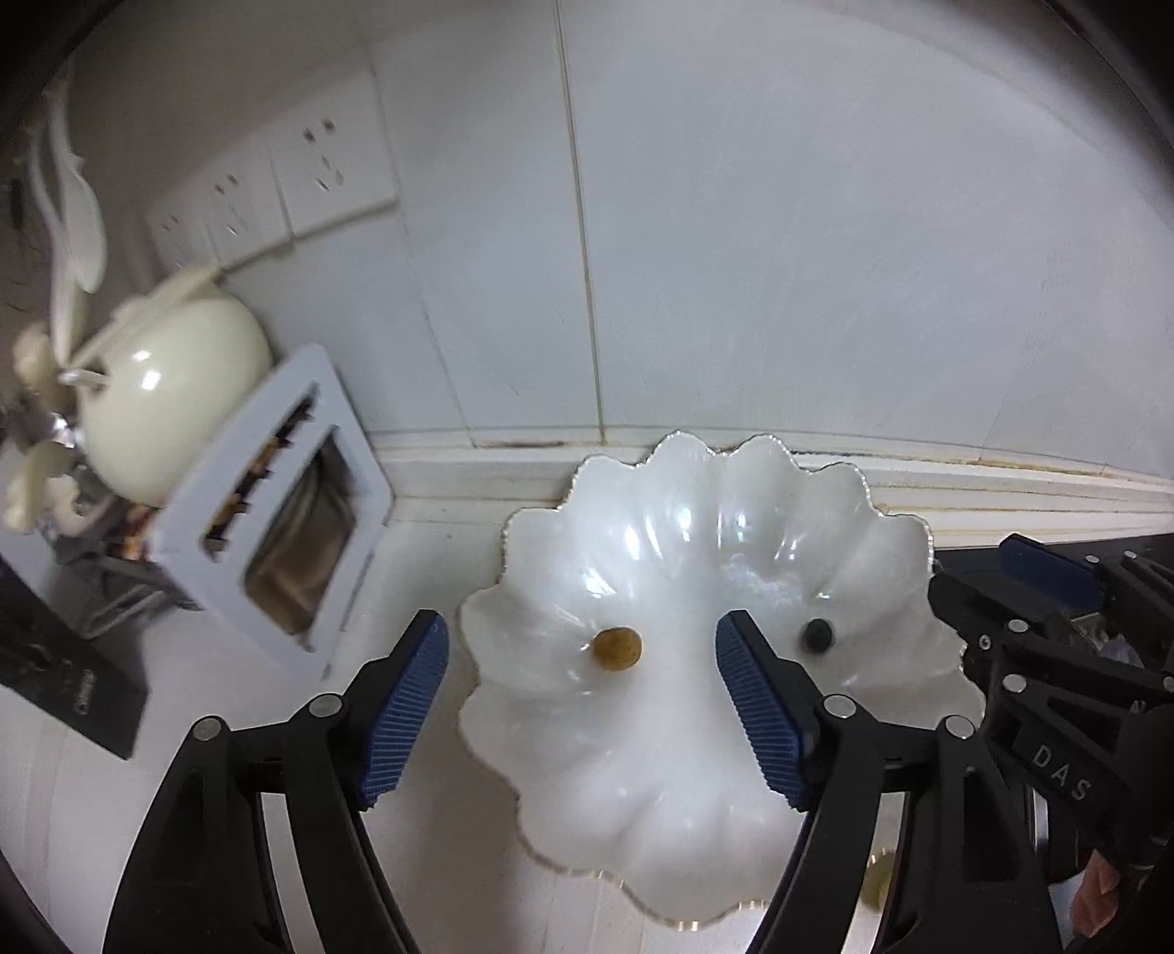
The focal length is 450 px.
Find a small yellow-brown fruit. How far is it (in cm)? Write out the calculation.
Location: (613, 647)
Edges: (591, 649), (641, 649)
Span in pixels = 641 − 591 = 50 px
Actual span ≈ 2.8 cm
Depth = focal length × actual span / span in pixels = 450 × 2.8 / 50 = 25.2 cm
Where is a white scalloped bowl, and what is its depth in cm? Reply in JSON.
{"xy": [633, 773], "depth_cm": 20.6}
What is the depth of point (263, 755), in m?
0.059
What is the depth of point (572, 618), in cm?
26.2
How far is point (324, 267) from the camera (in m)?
0.243
